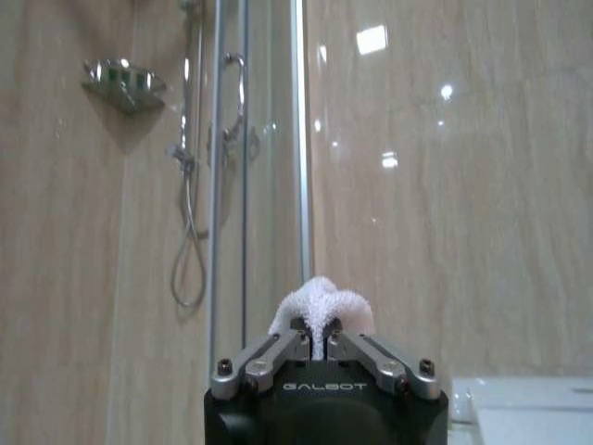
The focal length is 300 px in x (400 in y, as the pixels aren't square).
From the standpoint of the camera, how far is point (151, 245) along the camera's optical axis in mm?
1216

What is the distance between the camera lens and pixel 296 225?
3.192 feet

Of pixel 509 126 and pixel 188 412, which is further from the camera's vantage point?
pixel 188 412

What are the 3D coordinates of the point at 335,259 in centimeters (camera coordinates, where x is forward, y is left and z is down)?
(96.4, -11.9, 8.2)

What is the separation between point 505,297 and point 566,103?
436 mm

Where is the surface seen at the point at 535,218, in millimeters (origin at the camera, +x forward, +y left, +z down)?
(806, -638, -12)

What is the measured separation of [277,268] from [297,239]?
12.3 centimetres

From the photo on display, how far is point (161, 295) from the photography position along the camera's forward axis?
3.794 feet

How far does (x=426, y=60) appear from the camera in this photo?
96.8 cm

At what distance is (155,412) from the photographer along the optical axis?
1071 millimetres

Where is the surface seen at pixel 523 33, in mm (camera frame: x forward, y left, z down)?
(886, -667, -421)

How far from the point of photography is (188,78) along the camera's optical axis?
127.5 cm

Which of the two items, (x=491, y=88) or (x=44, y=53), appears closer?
(x=491, y=88)

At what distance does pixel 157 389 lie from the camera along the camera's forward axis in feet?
3.561

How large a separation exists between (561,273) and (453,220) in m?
0.270

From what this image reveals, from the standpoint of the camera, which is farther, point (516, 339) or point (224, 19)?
point (516, 339)

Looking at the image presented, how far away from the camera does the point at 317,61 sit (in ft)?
3.604

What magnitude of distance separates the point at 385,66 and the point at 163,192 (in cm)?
93.2

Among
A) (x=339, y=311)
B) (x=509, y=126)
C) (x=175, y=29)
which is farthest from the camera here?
(x=175, y=29)

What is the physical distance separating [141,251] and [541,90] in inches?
56.43

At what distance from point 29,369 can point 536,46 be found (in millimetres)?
1706

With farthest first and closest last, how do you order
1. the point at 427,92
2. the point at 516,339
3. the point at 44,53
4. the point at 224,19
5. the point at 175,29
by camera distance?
1. the point at 175,29
2. the point at 44,53
3. the point at 427,92
4. the point at 516,339
5. the point at 224,19

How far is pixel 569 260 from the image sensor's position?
765 mm
